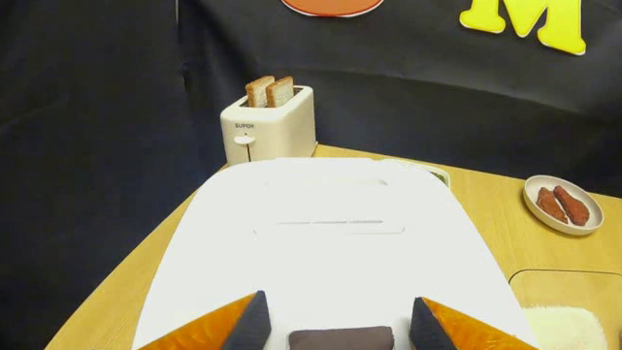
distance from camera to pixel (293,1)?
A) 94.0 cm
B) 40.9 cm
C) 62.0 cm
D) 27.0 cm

C) 62.0 cm

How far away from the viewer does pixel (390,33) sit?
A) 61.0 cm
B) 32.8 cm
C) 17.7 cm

A) 61.0 cm

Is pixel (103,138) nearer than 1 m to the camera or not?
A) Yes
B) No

A) Yes

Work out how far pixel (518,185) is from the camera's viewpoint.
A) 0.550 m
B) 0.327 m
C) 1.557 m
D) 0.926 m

A) 0.550 m

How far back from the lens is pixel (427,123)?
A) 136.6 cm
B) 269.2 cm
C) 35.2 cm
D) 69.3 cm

D) 69.3 cm

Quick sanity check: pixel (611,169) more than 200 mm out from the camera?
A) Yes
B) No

A) Yes

